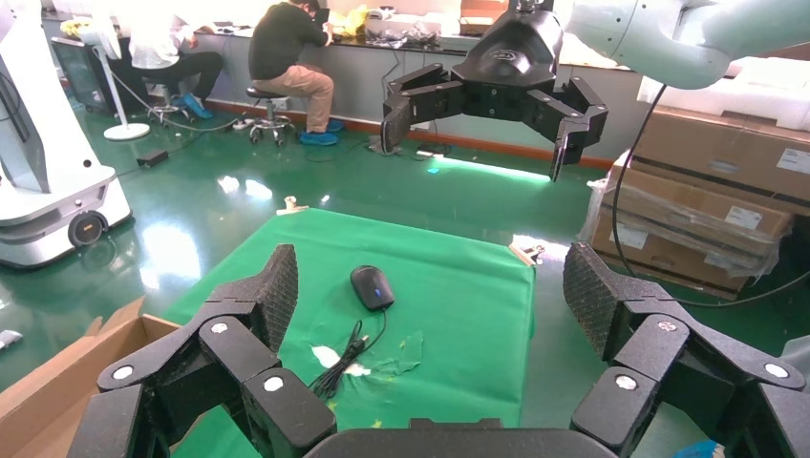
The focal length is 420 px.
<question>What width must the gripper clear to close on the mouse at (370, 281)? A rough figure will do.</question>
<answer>approximately 6 cm</answer>
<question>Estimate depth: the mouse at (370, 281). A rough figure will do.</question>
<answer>approximately 73 cm</answer>
